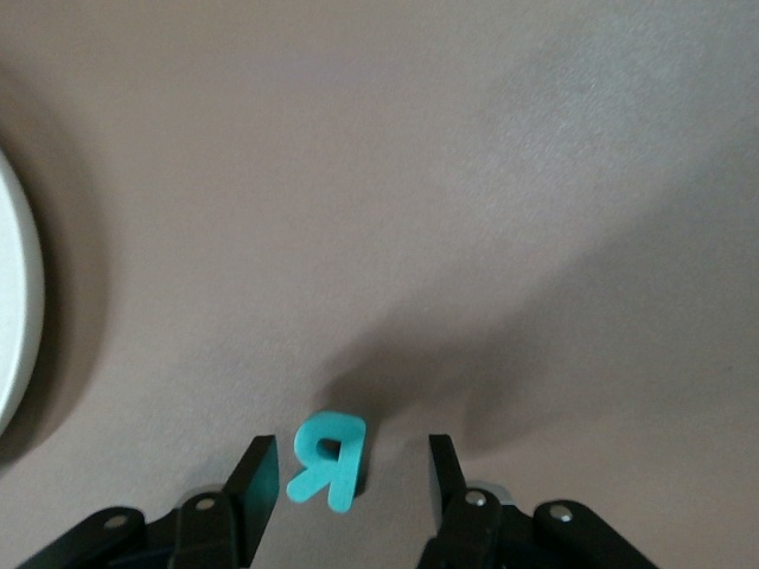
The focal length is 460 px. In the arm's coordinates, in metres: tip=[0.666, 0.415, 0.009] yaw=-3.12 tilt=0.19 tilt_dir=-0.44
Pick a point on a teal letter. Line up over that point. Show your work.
Teal letter: at (330, 465)
Where the gripper would land: (354, 449)
Error right in the image ≈ -0.009 m
Error up in the image ≈ -0.006 m
Image right, in the arm's axes = (cos(yaw), sin(yaw)) = (cos(-3.12), sin(-3.12)) = (-1.000, -0.022)
Image up, in the arm's axes = (-sin(yaw), cos(yaw)) = (0.022, -1.000)
Move = error right · image right + error up · image up = -0.009 · (-1.000, -0.022) + (-0.006) · (0.022, -1.000) = (0.009, 0.006) m
New position = tip + move = (0.666, 0.415) + (0.009, 0.006) = (0.675, 0.421) m
Distance to move = √(0.009² + 0.006²) = 0.011 m
Lined up to begin with (within 0.02 m)? 0.011 < 0.02, so yes
